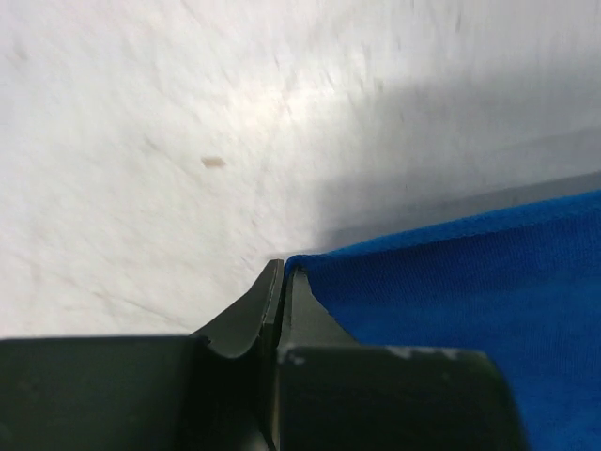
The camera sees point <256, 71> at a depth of 7.0 inches.
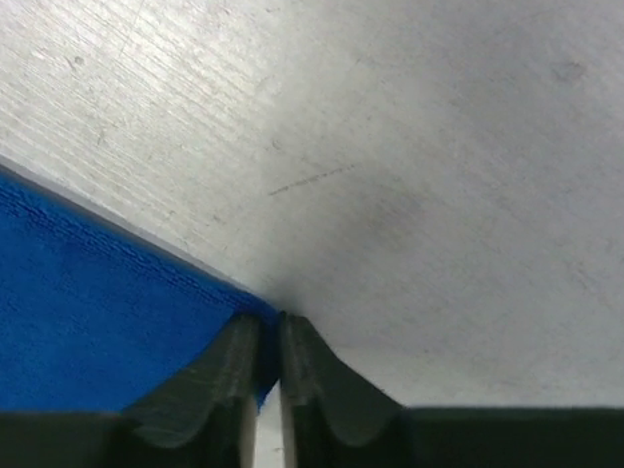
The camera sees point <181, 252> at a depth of 5.5 inches.
